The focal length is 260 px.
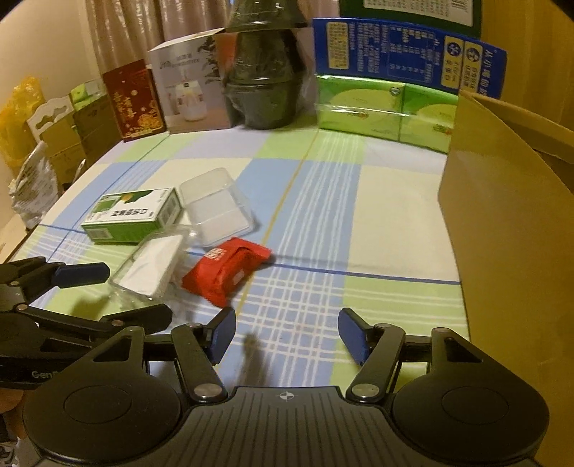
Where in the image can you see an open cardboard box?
(509, 223)

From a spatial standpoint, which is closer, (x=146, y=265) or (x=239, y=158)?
(x=146, y=265)

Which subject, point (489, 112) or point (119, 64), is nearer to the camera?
point (489, 112)

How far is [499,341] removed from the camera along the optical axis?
0.113 metres

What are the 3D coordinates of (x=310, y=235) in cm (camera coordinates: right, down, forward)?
(2.3, -1.2, 24.1)

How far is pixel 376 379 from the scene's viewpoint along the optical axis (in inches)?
2.42

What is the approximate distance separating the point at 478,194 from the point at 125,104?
1.877 feet

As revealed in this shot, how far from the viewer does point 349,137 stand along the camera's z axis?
0.375 meters

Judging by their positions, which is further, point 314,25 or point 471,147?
point 314,25

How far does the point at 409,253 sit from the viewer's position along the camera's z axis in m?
0.217

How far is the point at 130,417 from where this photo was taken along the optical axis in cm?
4.2

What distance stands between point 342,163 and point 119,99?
0.441 m

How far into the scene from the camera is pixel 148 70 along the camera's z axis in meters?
0.372

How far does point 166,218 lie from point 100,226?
0.277 ft

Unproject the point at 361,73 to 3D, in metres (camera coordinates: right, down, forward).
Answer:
(0.108, -0.248, 0.309)

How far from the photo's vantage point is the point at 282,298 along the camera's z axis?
7.84 inches

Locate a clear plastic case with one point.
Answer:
[215,208]

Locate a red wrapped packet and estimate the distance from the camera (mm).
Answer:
(225, 268), 201 mm

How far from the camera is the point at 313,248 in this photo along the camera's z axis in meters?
0.230

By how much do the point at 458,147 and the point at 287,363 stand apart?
23.0 centimetres
